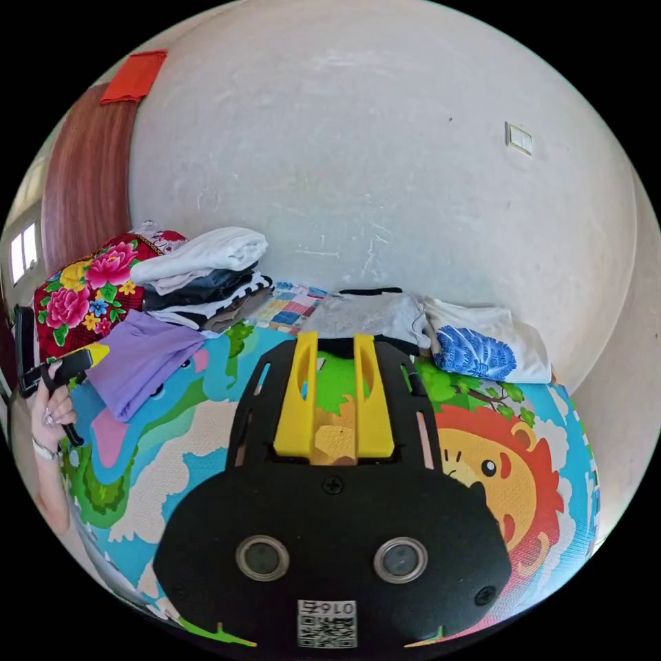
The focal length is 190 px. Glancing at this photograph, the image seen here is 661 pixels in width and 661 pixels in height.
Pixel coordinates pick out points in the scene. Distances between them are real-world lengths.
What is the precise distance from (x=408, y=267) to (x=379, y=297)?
167 mm

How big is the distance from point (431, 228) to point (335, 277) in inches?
15.10

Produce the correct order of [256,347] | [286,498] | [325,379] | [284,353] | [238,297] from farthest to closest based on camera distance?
[238,297] > [256,347] > [325,379] > [284,353] > [286,498]

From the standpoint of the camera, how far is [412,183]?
45.9 cm

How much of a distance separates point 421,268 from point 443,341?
0.317 metres

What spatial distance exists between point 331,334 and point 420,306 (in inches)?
12.68

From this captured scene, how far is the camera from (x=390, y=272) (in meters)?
0.651

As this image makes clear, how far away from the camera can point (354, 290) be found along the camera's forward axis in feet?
2.151

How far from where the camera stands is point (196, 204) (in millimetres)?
644

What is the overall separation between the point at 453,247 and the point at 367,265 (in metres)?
0.306

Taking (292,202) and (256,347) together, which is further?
(292,202)

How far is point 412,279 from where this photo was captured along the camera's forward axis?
0.638 metres

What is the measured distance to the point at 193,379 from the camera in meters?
0.362

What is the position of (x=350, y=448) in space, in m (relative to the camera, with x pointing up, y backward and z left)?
(-0.173, -0.269, -0.026)

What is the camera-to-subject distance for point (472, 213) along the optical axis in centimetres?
44.7

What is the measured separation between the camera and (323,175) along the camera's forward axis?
0.510 metres

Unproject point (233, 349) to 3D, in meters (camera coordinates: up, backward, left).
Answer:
(-0.035, -0.452, 0.253)

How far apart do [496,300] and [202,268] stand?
955 millimetres

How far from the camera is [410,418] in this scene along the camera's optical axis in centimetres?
6.8

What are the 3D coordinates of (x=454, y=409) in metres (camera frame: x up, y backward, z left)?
(-0.144, -0.323, -0.236)

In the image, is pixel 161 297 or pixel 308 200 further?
pixel 308 200

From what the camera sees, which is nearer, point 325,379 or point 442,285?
point 325,379

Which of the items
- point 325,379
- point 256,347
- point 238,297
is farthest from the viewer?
point 238,297
